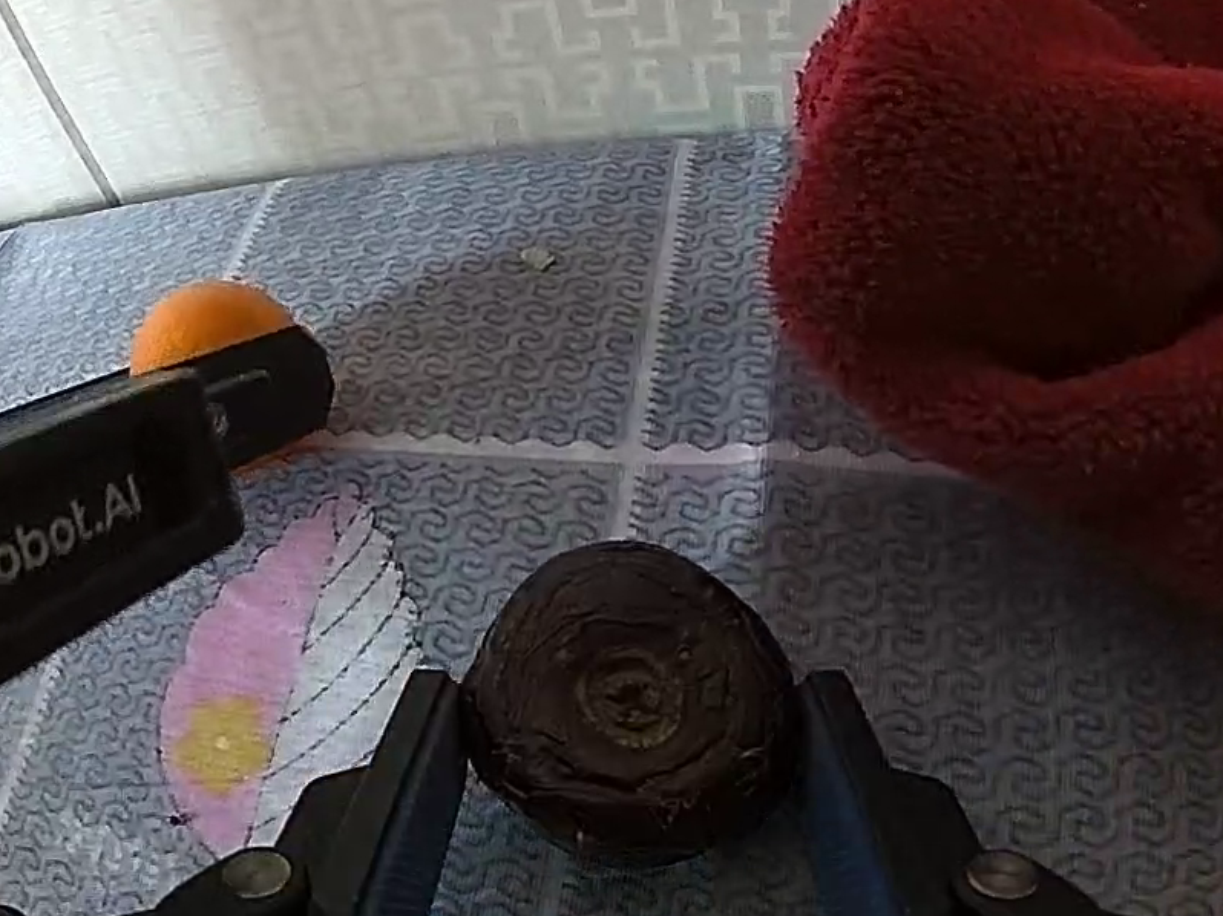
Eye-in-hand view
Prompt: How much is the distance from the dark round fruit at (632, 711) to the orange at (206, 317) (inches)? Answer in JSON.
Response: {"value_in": 4.0}

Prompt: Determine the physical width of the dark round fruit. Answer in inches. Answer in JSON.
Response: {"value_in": 1.6}

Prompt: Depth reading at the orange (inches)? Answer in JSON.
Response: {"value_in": 6.0}

